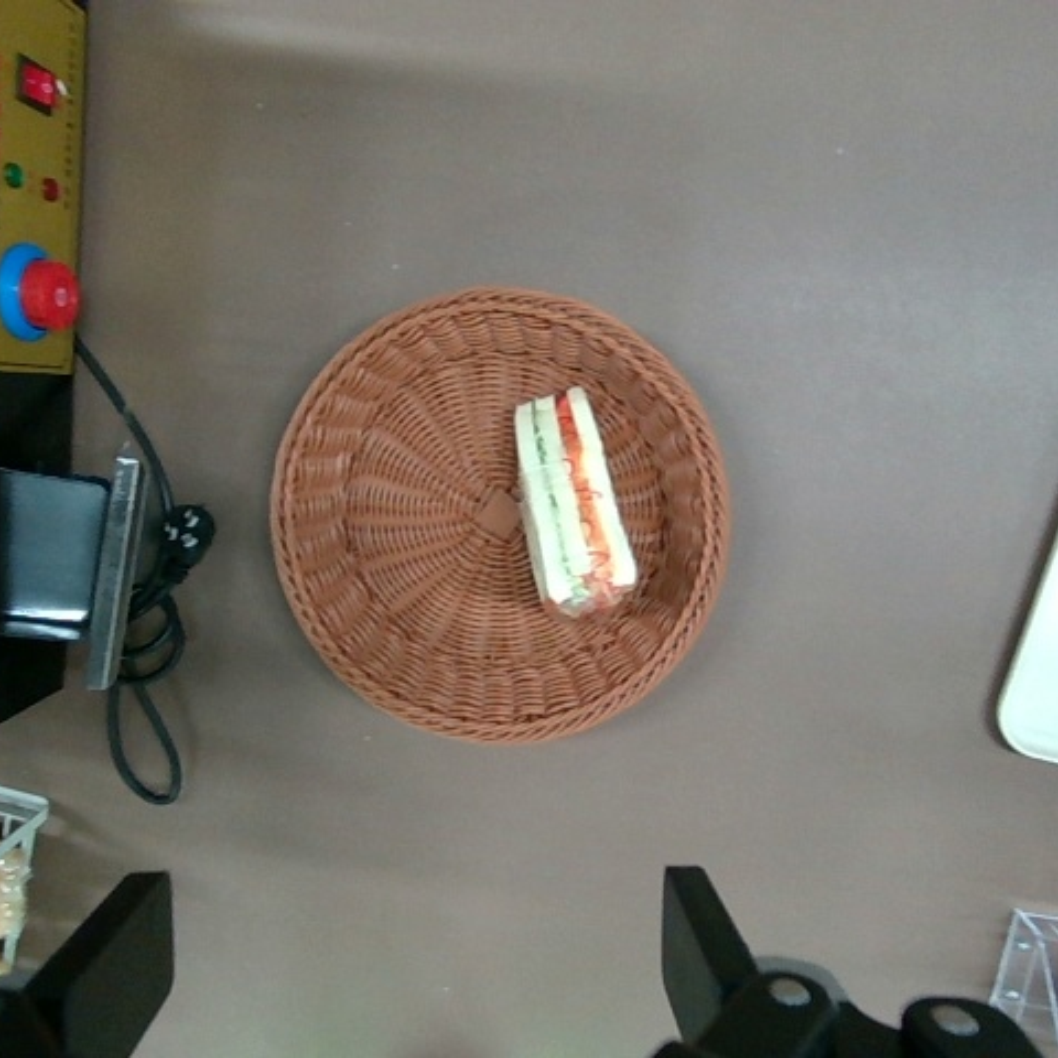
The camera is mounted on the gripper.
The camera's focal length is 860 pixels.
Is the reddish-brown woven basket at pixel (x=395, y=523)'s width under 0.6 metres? yes
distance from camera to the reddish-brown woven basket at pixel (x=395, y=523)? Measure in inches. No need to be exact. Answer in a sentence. Seen from the camera, the reddish-brown woven basket at pixel (x=395, y=523) lies at a depth of 23 inches.
